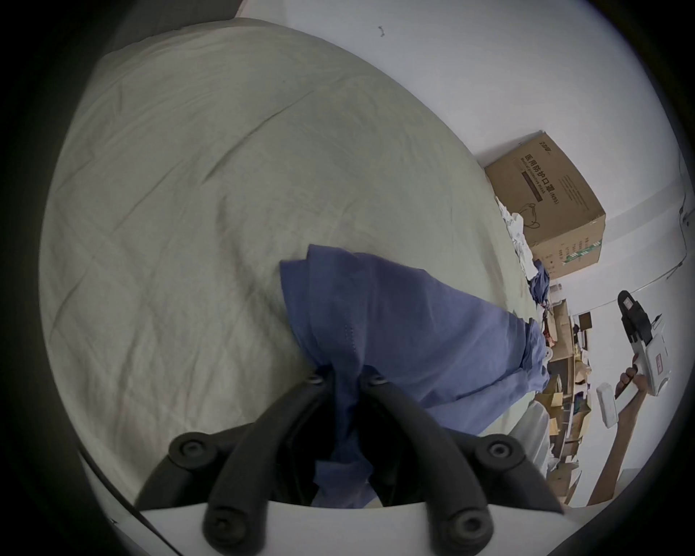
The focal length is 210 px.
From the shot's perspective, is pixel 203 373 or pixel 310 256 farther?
pixel 310 256

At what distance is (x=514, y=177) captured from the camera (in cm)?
76.2

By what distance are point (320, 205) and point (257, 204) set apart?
0.046 metres

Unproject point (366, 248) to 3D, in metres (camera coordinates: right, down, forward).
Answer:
(0.014, -0.023, 0.151)

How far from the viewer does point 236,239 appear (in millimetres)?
99

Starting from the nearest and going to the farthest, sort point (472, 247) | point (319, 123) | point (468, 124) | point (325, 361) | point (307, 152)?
point (325, 361) → point (307, 152) → point (319, 123) → point (472, 247) → point (468, 124)

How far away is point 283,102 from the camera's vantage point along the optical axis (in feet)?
0.508

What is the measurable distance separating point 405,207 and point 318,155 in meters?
0.104

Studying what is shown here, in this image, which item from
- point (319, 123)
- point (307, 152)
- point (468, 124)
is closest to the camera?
point (307, 152)

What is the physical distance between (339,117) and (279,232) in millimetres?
190

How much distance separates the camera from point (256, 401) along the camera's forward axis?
0.262 ft

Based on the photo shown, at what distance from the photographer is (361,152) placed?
195mm

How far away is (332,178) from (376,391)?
154 millimetres

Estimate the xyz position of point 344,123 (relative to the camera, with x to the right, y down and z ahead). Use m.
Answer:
(-0.004, -0.184, 0.199)

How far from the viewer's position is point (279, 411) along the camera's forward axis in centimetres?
6.1

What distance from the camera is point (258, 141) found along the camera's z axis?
0.410ft

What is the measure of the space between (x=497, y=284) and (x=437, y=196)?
0.700ft

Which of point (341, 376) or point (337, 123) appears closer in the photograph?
point (341, 376)

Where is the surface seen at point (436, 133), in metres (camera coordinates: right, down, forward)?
(0.275, -0.454, 0.494)

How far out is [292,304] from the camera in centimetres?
10.6

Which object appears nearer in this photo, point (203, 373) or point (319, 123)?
point (203, 373)

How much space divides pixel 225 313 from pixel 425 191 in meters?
0.269

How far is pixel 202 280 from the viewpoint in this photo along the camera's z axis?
84mm
